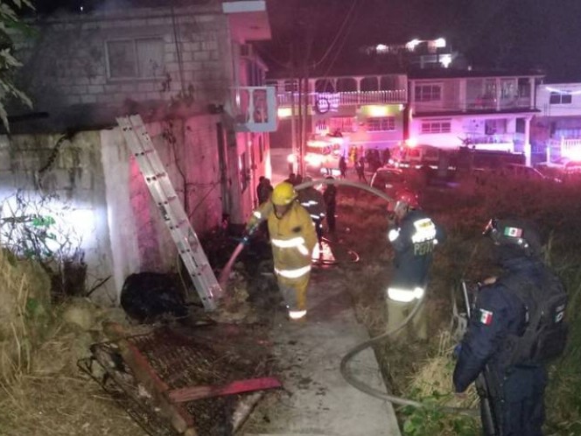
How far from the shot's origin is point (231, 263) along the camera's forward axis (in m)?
7.84

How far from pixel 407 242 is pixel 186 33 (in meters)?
8.98

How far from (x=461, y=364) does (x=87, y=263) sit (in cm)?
451

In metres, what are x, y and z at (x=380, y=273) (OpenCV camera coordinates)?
(1.38, 0.85, 9.00)

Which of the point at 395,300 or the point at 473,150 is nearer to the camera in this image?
the point at 395,300

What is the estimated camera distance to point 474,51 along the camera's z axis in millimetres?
50993

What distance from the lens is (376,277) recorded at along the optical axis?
28.9ft

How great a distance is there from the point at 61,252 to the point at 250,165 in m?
10.7

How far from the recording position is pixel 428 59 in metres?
47.8

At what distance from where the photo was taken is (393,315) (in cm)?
610

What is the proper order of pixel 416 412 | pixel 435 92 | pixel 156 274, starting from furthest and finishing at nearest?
pixel 435 92
pixel 156 274
pixel 416 412

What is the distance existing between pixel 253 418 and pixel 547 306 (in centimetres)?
240

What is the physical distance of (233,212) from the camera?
528 inches

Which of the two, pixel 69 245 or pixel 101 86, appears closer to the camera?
pixel 69 245

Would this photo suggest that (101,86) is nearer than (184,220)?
No

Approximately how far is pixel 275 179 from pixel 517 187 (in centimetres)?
1368

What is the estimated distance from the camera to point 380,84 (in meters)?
37.1

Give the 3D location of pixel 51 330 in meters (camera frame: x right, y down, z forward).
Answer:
(-2.19, 1.03, 5.42)

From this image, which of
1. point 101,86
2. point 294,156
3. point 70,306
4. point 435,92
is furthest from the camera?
point 435,92

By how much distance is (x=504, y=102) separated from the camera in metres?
38.3

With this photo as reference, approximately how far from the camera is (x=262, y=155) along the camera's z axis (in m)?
21.1

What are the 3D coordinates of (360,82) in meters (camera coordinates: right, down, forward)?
(4.36, -8.47, 36.78)

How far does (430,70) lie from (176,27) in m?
28.6
